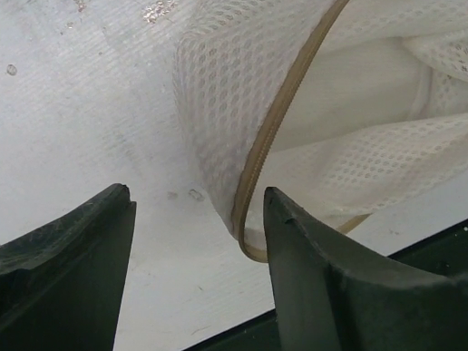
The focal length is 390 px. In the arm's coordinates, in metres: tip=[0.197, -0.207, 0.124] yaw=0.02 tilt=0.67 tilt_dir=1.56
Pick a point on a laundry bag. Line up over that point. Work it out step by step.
Laundry bag: pixel (356, 76)
Going straight down, the gripper lands at: (199, 137)
Gap right in the image ≈ 0.100 m
Gap up in the image ≈ 0.040 m
Image right, in the arm's axes = (cos(yaw), sin(yaw)) = (cos(0.02), sin(0.02)) = (1.000, 0.020)
Image up, in the arm's axes = (-sin(yaw), cos(yaw)) = (-0.020, 1.000)
Move = gap right × image right + gap up × image up = 0.100 × (1.000, 0.020) + 0.040 × (-0.020, 1.000) = (0.099, 0.042) m
Goal = tip + move = (0.197, -0.207) + (0.099, 0.042) = (0.296, -0.165) m
Length of the move = √(0.099² + 0.042²) = 0.108 m
Already lined up (within 0.02 m)? 0.108 ≥ 0.02, so no
